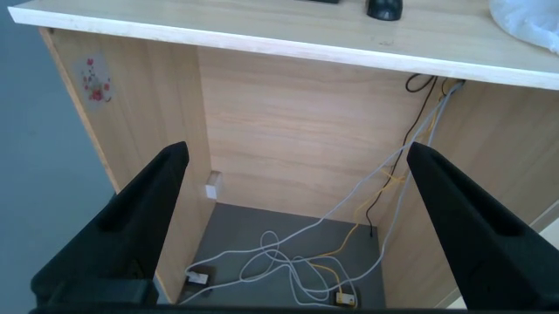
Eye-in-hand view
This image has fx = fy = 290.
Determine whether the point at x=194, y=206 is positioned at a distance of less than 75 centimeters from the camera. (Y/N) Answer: N
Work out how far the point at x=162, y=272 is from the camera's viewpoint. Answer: Approximately 0.922 meters.
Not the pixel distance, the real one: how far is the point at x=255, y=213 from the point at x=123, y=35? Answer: roughly 1.151 meters
